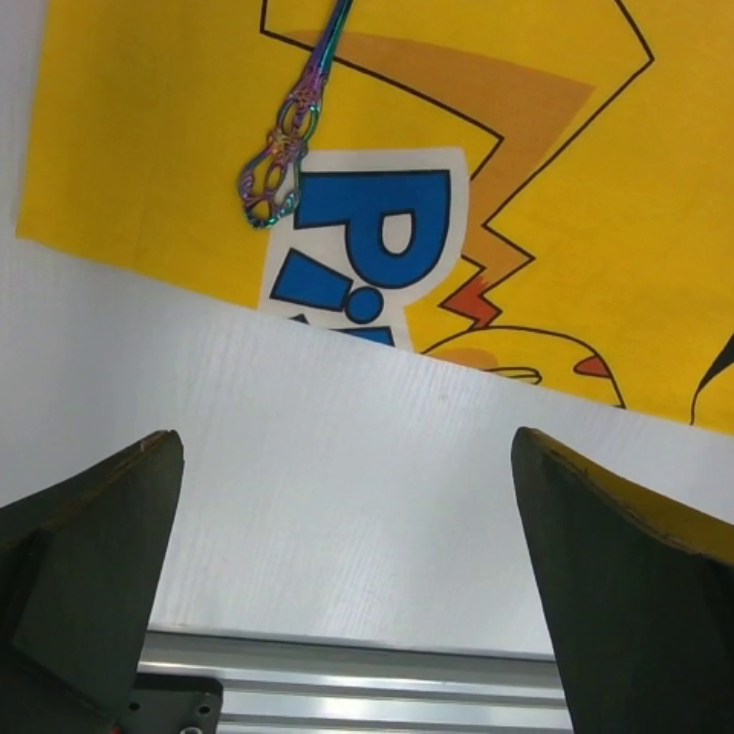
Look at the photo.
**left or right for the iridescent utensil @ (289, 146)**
Left.

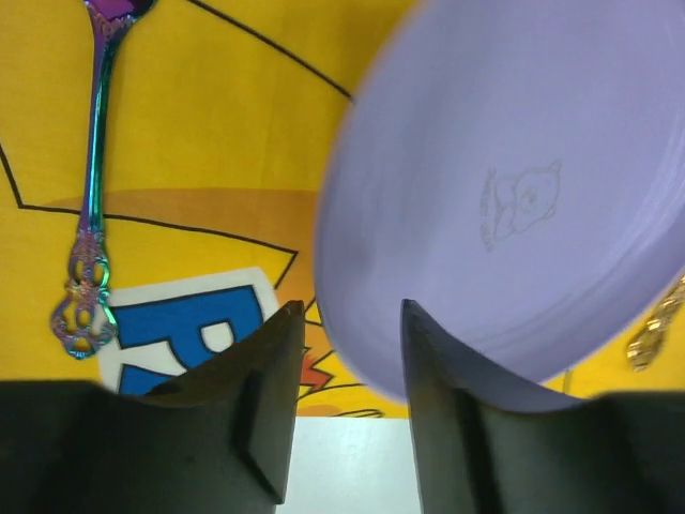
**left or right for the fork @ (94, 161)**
Left.

